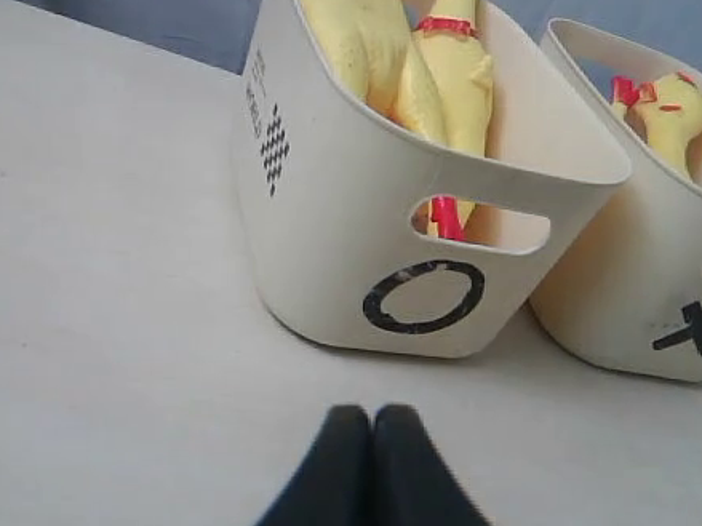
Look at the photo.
What is the distance between the camera and the spot at pixel column 261, row 21?
A) 261 mm
B) 487 mm
B
What's the spatial distance between the spot at pixel column 179, row 13 and the spot at pixel column 224, row 87?
A) 122 mm
B) 213 mm
C) 643 mm
D) 370 mm
B
How far away from the viewer does the spot at pixel column 224, row 87 sit?
A) 301 mm
B) 431 mm
C) 884 mm
D) 617 mm
D
For my depth test, please say which of the spot at pixel column 179, row 13 and the spot at pixel column 50, row 362 is the farther object.
A) the spot at pixel column 179, row 13
B) the spot at pixel column 50, row 362
A
Find the distance between the spot at pixel column 143, row 430 and the camera.
A) 351 mm
B) 570 mm
A
